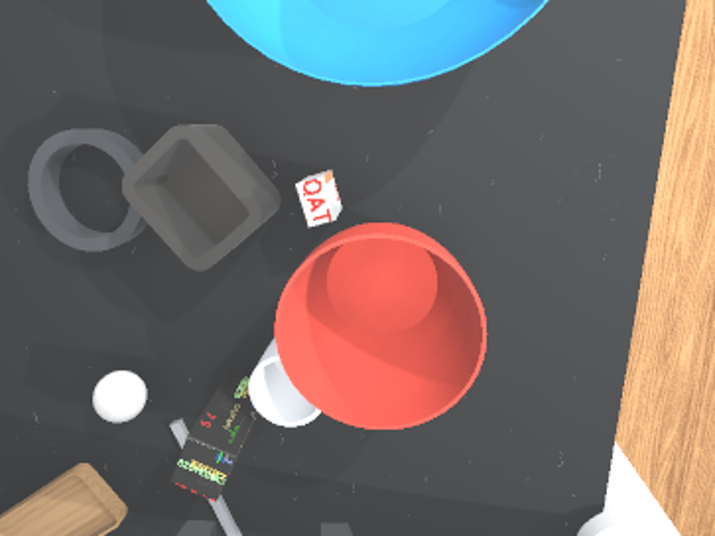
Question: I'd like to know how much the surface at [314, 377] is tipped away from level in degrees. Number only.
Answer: 87

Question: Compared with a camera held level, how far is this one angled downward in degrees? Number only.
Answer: 74

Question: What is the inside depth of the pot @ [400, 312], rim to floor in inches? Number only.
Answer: 4

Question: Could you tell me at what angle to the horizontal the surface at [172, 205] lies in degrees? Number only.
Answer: 89

